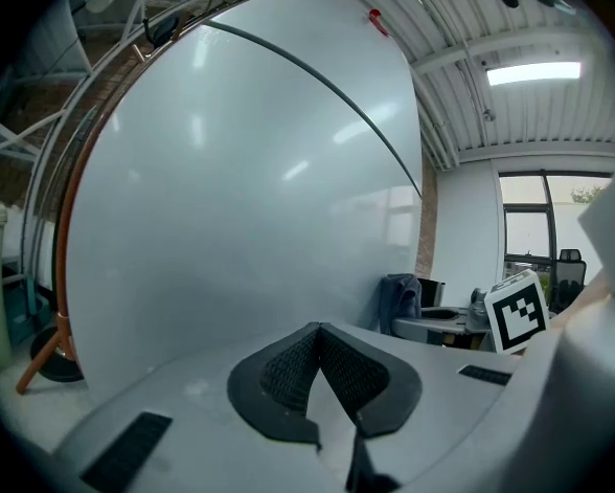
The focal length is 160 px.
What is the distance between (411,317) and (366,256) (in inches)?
4.29

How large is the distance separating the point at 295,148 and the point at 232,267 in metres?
0.116

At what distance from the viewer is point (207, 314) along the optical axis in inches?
3.99

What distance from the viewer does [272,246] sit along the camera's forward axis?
5.00 inches

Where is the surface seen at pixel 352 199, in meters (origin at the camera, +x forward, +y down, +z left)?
(0.177, -0.055, -0.053)

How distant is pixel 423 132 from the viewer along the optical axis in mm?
1629

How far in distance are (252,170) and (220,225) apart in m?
0.049

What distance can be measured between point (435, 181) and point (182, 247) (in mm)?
3475

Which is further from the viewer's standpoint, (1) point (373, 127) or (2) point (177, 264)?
(1) point (373, 127)

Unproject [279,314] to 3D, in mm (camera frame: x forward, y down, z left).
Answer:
(133, 60, 25)

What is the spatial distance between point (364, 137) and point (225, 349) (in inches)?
11.11

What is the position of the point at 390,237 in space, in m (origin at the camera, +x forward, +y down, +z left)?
(0.237, -0.015, -0.134)

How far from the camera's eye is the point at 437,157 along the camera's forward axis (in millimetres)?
1961

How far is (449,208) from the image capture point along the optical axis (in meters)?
2.137

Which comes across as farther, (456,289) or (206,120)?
(456,289)

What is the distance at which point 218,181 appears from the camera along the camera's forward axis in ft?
0.336

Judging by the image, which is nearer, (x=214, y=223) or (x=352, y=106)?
(x=214, y=223)

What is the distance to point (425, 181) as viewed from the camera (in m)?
1.938

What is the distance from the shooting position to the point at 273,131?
120 millimetres

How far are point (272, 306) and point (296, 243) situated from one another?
5.8 centimetres

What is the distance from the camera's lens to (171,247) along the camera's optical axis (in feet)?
0.285

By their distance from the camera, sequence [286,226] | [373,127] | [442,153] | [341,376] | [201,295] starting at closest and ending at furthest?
1. [341,376]
2. [201,295]
3. [286,226]
4. [373,127]
5. [442,153]

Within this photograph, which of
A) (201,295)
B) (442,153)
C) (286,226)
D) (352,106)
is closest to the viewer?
(201,295)
